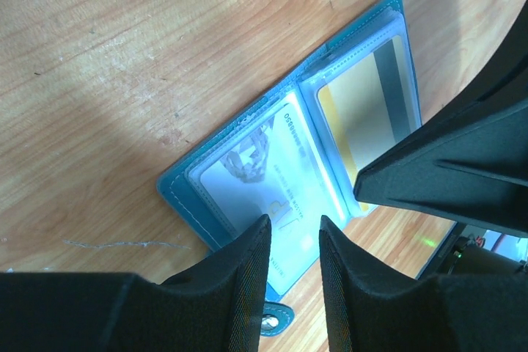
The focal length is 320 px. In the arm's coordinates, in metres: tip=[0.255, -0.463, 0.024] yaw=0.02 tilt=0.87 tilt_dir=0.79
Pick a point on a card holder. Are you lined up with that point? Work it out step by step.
Card holder: at (276, 165)
Spot straight below the gripper: (278, 212)
Offset right in the image ≈ -0.003 m
Offset up in the image ≈ 0.024 m
Image right, in the arm's axes = (cos(yaw), sin(yaw)) = (cos(0.02), sin(0.02)) = (1.000, 0.020)
Image up, in the arm's axes = (-sin(yaw), cos(yaw)) = (-0.020, 1.000)
Move = offset right × image right + offset up × image up = -0.003 × (1.000, 0.020) + 0.024 × (-0.020, 1.000) = (-0.003, 0.024) m
New position = tip + move = (0.255, -0.463) + (-0.003, 0.024) = (0.252, -0.439) m
Length of the move = √((-0.003)² + 0.024²) = 0.024 m
Lined up (within 0.02 m)? 0.024 ≥ 0.02, so no
